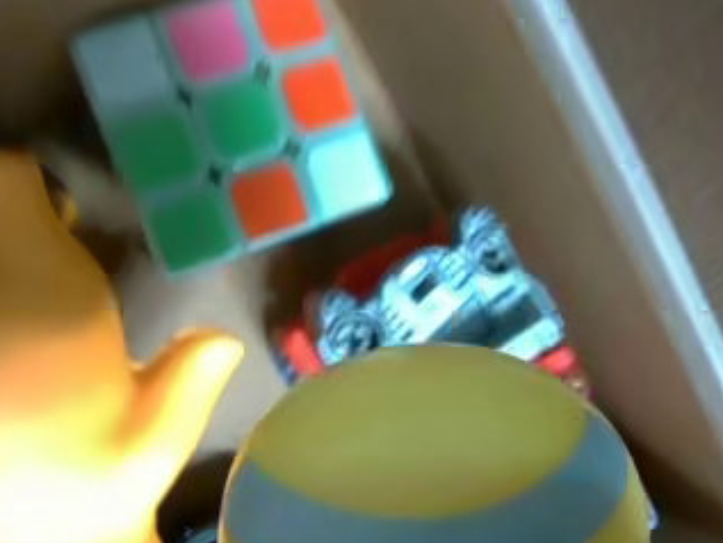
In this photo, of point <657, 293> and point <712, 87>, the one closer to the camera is point <657, 293>.
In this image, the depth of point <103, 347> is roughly sixteen centimetres.
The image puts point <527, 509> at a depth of six centimetres.
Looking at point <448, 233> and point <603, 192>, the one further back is point <448, 233>.
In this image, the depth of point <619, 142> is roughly fifteen centimetres.
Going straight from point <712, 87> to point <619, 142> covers fifteen centimetres.
